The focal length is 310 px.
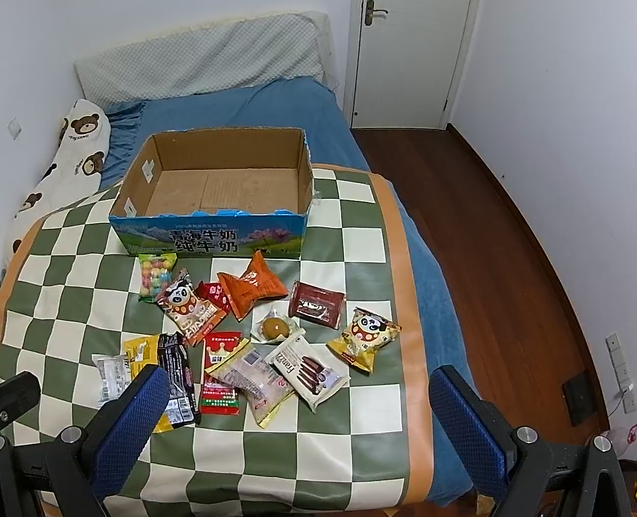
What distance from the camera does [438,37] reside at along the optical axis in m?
1.609

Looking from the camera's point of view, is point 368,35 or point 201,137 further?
point 368,35

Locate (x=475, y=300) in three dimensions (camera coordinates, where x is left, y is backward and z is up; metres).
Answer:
(-0.777, -1.399, -0.197)

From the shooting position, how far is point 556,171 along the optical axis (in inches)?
52.18

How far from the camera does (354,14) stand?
4.691ft

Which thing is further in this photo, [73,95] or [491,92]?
[491,92]

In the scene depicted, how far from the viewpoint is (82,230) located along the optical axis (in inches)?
20.90

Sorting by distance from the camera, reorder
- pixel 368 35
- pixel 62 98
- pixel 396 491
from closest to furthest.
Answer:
pixel 396 491 < pixel 62 98 < pixel 368 35

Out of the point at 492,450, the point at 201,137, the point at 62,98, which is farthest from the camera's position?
the point at 62,98

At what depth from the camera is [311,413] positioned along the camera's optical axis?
42.6 centimetres

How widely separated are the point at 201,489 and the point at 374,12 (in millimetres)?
2179

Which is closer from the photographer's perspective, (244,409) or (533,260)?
(244,409)

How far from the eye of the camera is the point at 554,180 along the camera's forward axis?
1.356 metres

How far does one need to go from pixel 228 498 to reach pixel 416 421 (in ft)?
1.011

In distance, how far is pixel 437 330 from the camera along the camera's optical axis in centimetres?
50.9

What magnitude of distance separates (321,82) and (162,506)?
6.518ft

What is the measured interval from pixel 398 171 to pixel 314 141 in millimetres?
856

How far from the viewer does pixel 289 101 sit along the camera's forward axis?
4.685 ft

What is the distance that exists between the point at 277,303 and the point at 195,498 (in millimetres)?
353

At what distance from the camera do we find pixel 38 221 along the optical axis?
1.753 ft

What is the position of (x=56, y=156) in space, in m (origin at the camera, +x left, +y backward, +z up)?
(1.256, -1.067, 0.527)

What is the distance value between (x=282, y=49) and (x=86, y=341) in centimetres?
167.8

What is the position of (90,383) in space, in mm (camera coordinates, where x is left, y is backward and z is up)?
(383, -395, -207)
